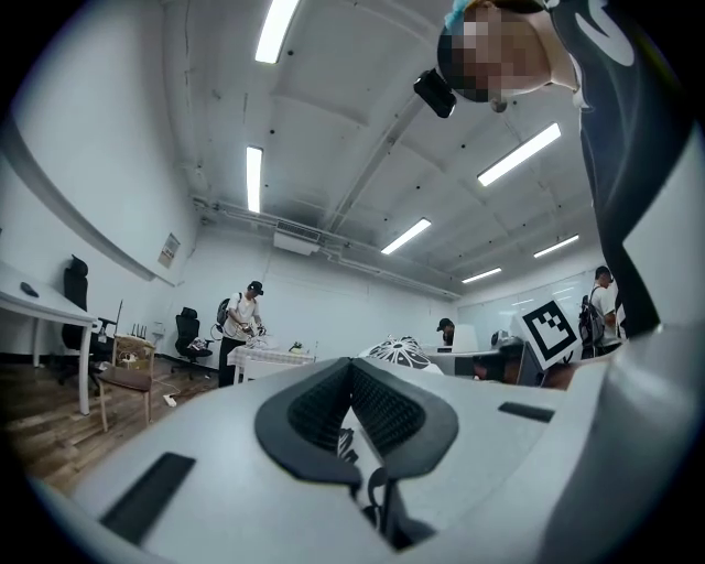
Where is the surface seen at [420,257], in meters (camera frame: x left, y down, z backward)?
(-2.242, -0.676, -5.141)

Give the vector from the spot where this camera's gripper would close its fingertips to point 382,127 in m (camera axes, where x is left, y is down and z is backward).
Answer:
(-0.417, -2.090, -1.649)

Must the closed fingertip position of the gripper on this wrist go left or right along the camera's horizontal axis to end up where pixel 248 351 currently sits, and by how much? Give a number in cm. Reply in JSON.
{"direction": "left", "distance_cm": 128.3}

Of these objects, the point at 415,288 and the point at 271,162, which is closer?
the point at 271,162

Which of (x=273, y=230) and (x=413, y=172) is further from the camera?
(x=273, y=230)

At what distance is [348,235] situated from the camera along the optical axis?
4372mm

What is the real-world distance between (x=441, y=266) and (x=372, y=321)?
3.35 meters

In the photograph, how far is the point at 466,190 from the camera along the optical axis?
262.5 cm

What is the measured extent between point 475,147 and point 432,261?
389.4 cm

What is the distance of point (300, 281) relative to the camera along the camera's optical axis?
3853mm

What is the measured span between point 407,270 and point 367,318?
2.11 m

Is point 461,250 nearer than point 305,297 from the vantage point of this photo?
No

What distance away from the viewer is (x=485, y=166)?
6.926 feet

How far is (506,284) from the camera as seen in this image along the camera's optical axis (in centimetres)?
426.4

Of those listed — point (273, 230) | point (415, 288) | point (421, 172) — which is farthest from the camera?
point (415, 288)

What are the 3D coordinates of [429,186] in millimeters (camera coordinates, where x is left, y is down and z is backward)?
(-1470, -1729, -2739)

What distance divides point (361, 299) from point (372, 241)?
1.63 meters

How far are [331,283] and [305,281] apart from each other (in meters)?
0.64

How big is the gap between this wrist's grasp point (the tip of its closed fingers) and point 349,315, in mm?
4125

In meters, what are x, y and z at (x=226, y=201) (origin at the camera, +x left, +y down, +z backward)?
(2.707, -1.672, -2.907)

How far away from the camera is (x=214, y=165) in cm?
206.3

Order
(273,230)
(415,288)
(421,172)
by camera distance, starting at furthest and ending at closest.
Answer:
(415,288), (273,230), (421,172)

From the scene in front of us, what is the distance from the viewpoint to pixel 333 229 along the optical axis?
3999mm

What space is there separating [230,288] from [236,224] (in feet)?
5.15

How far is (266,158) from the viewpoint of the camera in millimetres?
2155

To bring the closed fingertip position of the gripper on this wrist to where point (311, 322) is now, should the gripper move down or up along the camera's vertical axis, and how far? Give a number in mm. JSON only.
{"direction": "down", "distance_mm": 974}

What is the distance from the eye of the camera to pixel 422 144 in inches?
79.41
